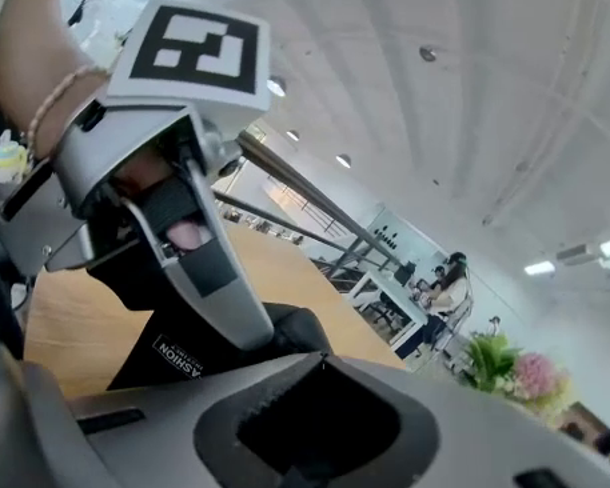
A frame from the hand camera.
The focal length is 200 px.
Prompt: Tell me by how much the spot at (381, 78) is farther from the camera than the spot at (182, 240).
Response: 2.97 m

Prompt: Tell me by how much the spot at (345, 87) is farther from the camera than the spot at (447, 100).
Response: 1.55 m

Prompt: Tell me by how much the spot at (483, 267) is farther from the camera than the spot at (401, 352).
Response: 2.13 m

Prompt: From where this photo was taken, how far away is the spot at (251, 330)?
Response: 0.12 m

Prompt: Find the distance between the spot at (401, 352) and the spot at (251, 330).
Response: 2.31 m

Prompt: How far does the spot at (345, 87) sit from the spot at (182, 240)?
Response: 5.39 m

